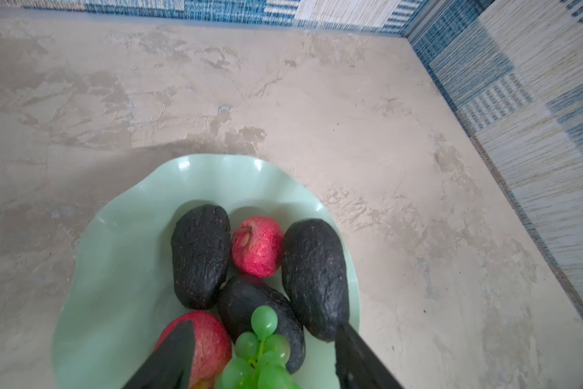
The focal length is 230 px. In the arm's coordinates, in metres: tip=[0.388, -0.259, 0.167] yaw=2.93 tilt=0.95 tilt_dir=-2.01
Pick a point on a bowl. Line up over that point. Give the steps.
Bowl: at (122, 303)
Where the gripper would land: (222, 329)
Error right in the image ~ -0.074 m
Error up in the image ~ 0.018 m
Image right, in the arm's axes = (cos(yaw), sin(yaw)) = (cos(2.93), sin(2.93)) = (-0.978, 0.210)
Image up, in the arm's axes = (-sin(yaw), cos(yaw)) = (-0.210, -0.978)
Move = error right * image right + error up * image up = -0.074 * (-0.978, 0.210) + 0.018 * (-0.210, -0.978) = (0.069, -0.033) m
New position = tip + move = (0.388, -0.259) + (0.069, -0.033) = (0.457, -0.292) m
Distance to move = sqrt(0.069**2 + (-0.033)**2) = 0.076 m
Lined up to begin with (within 0.02 m)? 0.076 >= 0.02, so no
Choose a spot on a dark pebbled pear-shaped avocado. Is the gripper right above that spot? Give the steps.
Dark pebbled pear-shaped avocado: at (247, 292)
Where the gripper would land: (222, 329)
Error right in the image ~ 0.017 m
Error up in the image ~ 0.025 m
Image right, in the arm's axes = (cos(yaw), sin(yaw)) = (cos(2.93), sin(2.93)) = (-0.978, 0.210)
Image up, in the arm's axes = (-sin(yaw), cos(yaw)) = (-0.210, -0.978)
Move = error right * image right + error up * image up = 0.017 * (-0.978, 0.210) + 0.025 * (-0.210, -0.978) = (-0.022, -0.021) m
New position = tip + move = (0.388, -0.259) + (-0.022, -0.021) = (0.366, -0.280) m
Distance to move = sqrt((-0.022)**2 + (-0.021)**2) = 0.030 m
Lined up (within 0.02 m)? 0.030 >= 0.02, so no
